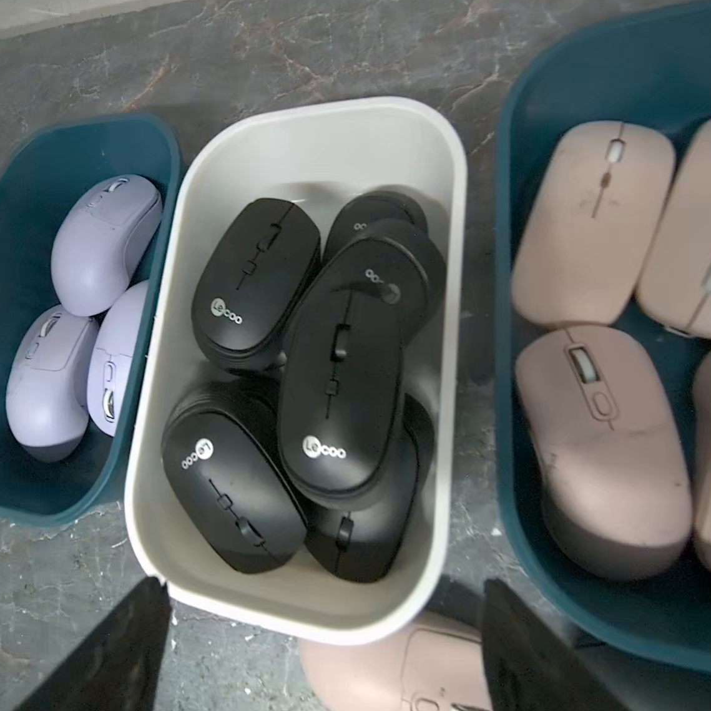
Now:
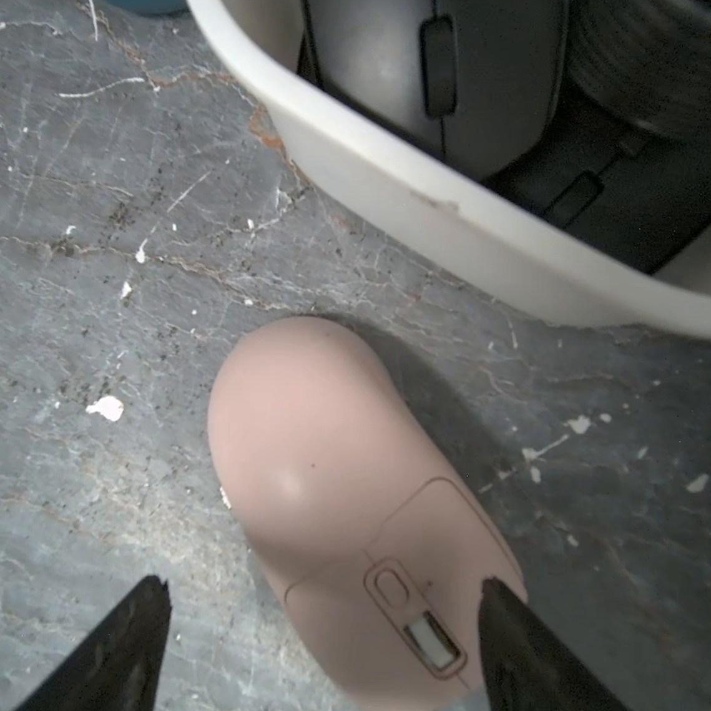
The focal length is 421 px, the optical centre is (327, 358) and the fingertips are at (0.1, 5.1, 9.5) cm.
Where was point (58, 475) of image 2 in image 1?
out of view
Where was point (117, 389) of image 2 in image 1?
[186, 707]
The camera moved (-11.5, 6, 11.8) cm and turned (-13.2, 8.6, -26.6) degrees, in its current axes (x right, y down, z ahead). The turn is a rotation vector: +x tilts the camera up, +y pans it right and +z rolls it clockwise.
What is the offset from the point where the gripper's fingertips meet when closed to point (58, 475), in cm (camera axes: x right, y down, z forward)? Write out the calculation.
In image 1: out of view, so can't triangulate
Depth ≈ 14.4 cm
Right of the camera ≈ -9.2 cm
Down from the camera ≈ 3.7 cm
Offset = (right, down, depth) - fingertips = (-9.2, 3.7, 14.4) - (0.1, 5.1, 9.5) = (-9.3, -1.4, 4.9) cm
Between the fingers? no
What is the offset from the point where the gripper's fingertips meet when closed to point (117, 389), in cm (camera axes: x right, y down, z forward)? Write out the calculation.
In image 1: (186, 707)
Lens distortion: small, but non-square pixels can throw off triangulation
Depth ≈ 14.5 cm
Right of the camera = (x - centre x) · depth / focal length = (117 - 327) · 14.5 / 421 = -7.2 cm
Down from the camera = (y - centre y) · depth / focal length = (389 - 358) · 14.5 / 421 = 1.1 cm
Offset = (right, down, depth) - fingertips = (-7.2, 1.1, 14.5) - (0.1, 5.1, 9.5) = (-7.3, -4.0, 5.0) cm
Between the fingers? no
